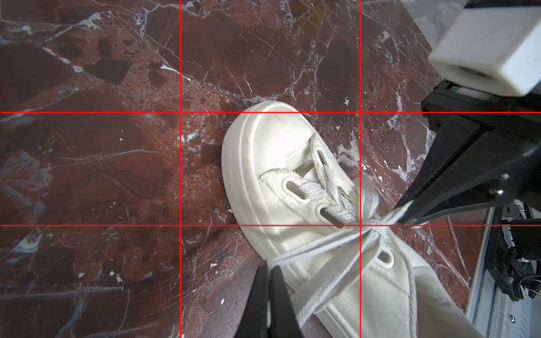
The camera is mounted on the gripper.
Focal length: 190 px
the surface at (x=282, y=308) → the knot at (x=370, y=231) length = 77 millimetres
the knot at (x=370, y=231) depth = 117 millimetres
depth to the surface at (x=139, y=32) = 177 millimetres
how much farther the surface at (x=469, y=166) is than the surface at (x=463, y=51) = 29 millimetres
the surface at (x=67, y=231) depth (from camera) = 122 millimetres
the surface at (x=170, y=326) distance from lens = 129 millimetres
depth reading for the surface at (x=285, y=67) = 243 millimetres
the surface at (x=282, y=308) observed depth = 67 millimetres
